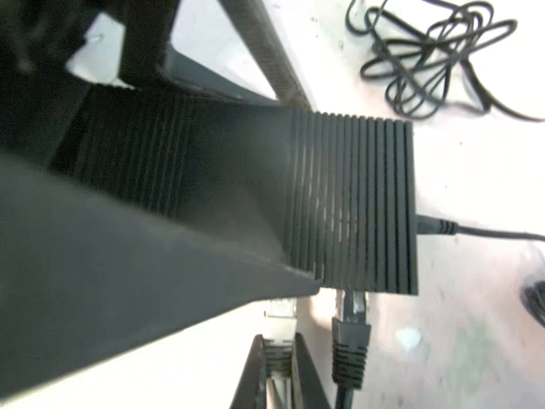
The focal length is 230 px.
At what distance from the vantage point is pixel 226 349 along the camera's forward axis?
98mm

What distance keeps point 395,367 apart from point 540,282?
0.087m

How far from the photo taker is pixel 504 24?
14.2cm

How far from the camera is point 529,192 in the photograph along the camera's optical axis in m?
0.123

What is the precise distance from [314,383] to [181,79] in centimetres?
11.1

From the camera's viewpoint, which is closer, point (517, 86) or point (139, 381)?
point (139, 381)

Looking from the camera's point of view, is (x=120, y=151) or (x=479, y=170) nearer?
(x=120, y=151)

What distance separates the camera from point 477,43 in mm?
137

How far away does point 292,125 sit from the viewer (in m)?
0.094

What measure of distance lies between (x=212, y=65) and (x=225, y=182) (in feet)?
0.247

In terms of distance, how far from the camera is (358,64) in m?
0.133

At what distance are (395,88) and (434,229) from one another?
78 millimetres

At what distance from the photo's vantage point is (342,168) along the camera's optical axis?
0.091 m

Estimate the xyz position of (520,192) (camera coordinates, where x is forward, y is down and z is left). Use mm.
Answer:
(123, -6, -134)

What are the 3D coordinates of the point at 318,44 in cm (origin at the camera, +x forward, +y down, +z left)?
(13.4, -8.5, -2.7)

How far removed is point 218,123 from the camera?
9.2cm

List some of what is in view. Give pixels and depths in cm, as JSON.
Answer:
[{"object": "seated black plug", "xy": [349, 336], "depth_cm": 8.5}]
